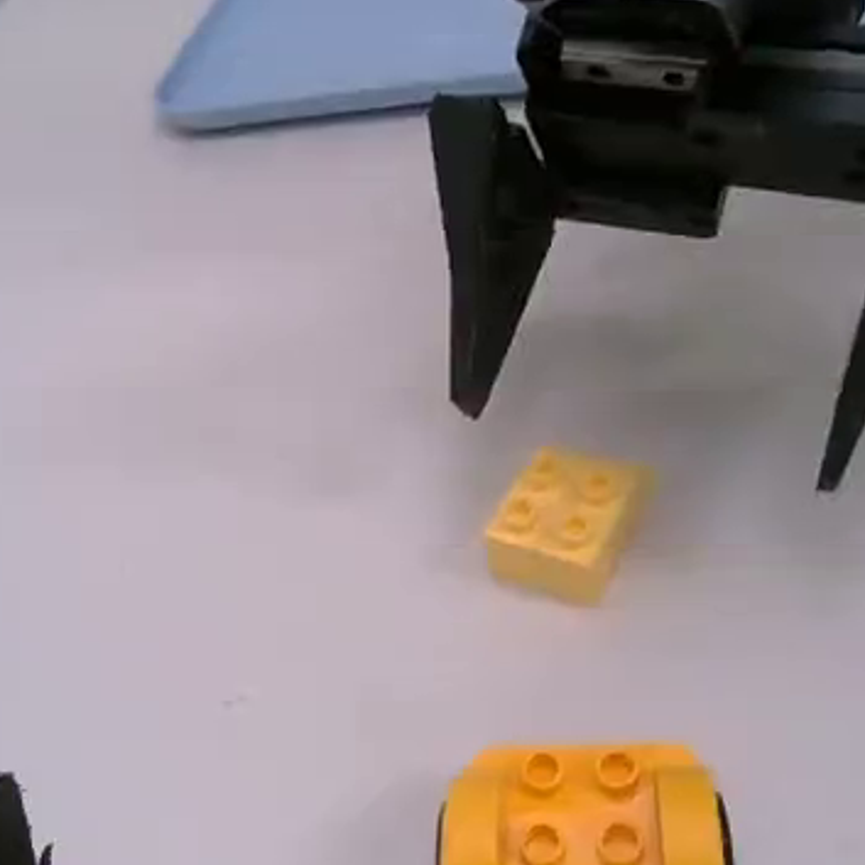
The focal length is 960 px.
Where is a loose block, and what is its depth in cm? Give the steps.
Location: (569, 525)
Edges: (537, 591), (585, 457)
Size in pixels = sqrt((585 - 537)^2 + (591 - 457)^2) = 142 px
Real size: about 4.0 cm
Distance = focal length * real size / size in pixels = 960 * 4.0 / 142 = 27.0 cm
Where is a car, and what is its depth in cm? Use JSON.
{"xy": [584, 858], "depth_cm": 19.2}
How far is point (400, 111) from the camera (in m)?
0.481
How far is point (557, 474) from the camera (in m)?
0.271
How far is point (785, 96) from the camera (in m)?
0.218
